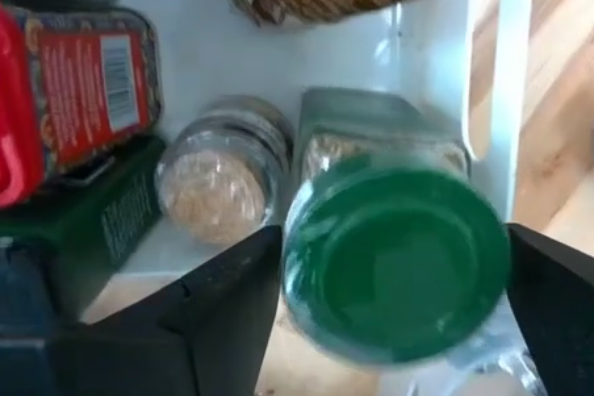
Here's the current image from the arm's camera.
> Imagine arms parked at each side of the frame. Which arm, right or left, would need to stretch less to reach the red-lidded container located at (44,78)?
Left.
> After flipping this image so left swaps with right, is the red-lidded container located at (44,78) on the right or left?
Right.
> Does the green lid come before or after the image centre in a left-to-right scan?
After.
